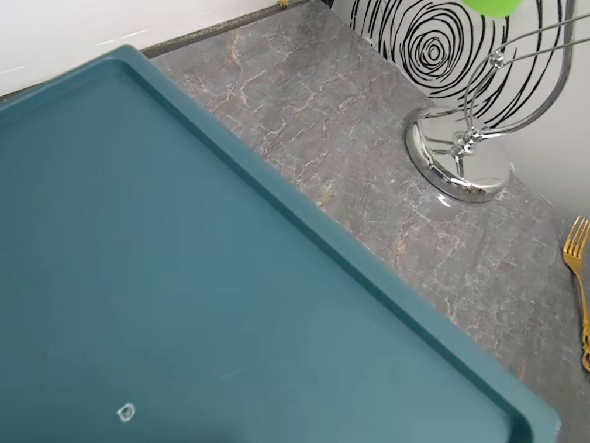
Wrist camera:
From where the camera is, is point x=263, y=341 the more distant one compared to point x=548, y=222?
A: No B: Yes
=> A: No
Estimate depth: point x=90, y=113.
A: 6.7 centimetres B: 14.1 centimetres
=> B: 14.1 centimetres
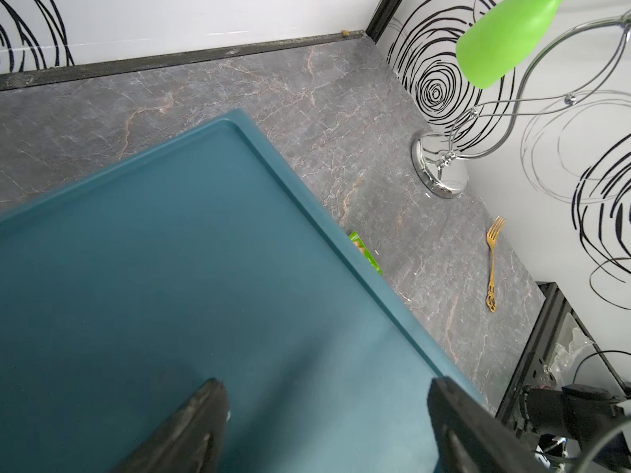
From where the camera is, is point x=117, y=248 the more distant one compared to point x=508, y=224?
A: Yes B: No
=> B: No
Estimate depth: point x=211, y=47.
A: 75.4 centimetres B: 45.7 centimetres
=> B: 45.7 centimetres
